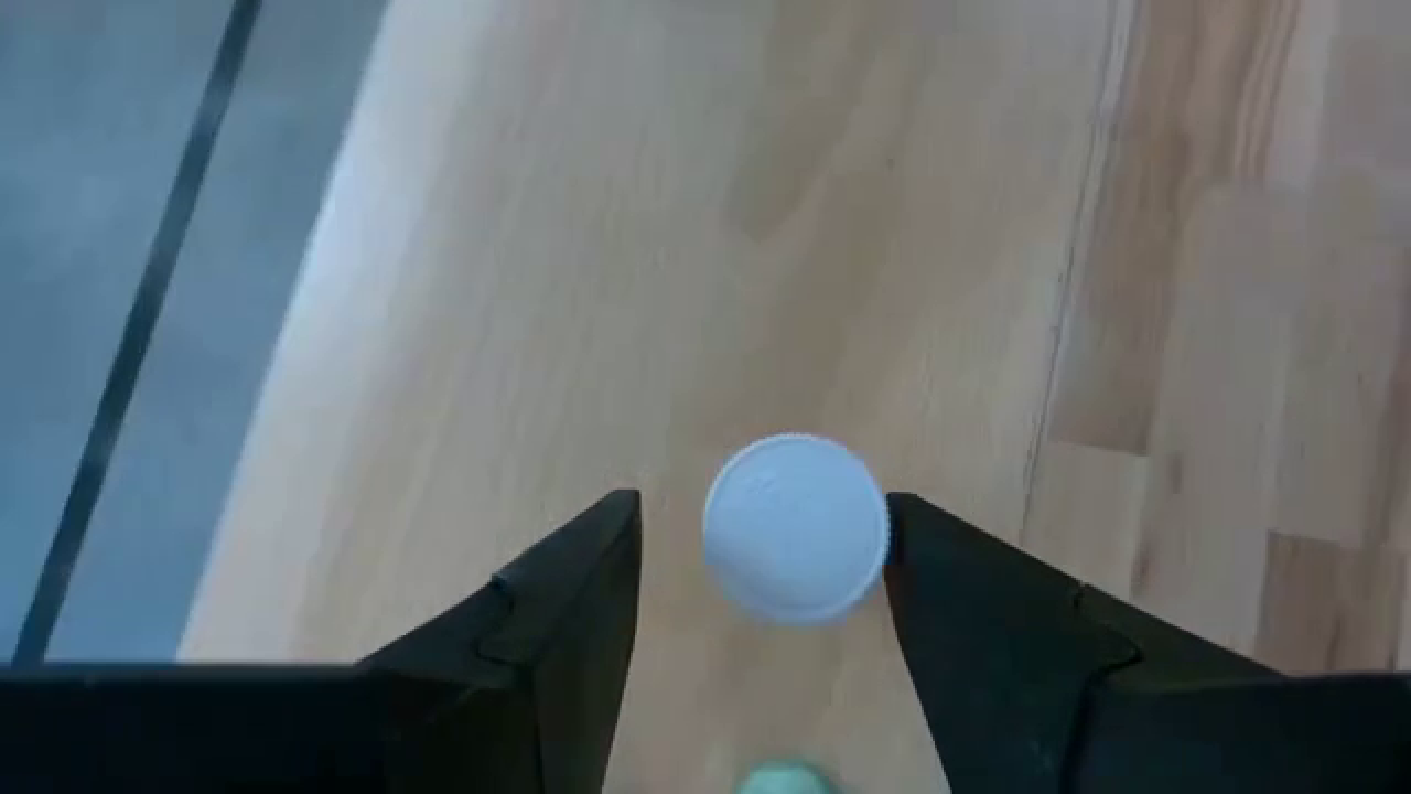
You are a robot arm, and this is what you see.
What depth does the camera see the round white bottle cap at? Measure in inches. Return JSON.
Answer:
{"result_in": 3.9}
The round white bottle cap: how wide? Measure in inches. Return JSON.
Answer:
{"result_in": 1.0}
